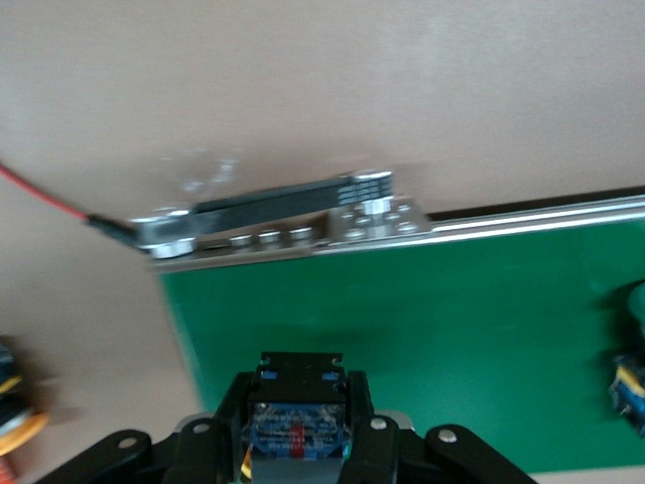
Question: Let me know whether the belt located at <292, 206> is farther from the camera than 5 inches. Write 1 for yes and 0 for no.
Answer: 1

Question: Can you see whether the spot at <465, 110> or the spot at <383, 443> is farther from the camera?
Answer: the spot at <465, 110>

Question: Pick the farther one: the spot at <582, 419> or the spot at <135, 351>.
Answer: the spot at <135, 351>

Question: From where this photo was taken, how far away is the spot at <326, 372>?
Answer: 5.8 inches

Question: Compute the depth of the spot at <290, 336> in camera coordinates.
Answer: 7.6 inches

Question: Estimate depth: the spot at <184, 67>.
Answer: 8.4 inches

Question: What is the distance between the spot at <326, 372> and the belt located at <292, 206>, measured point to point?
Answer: 3.2 inches

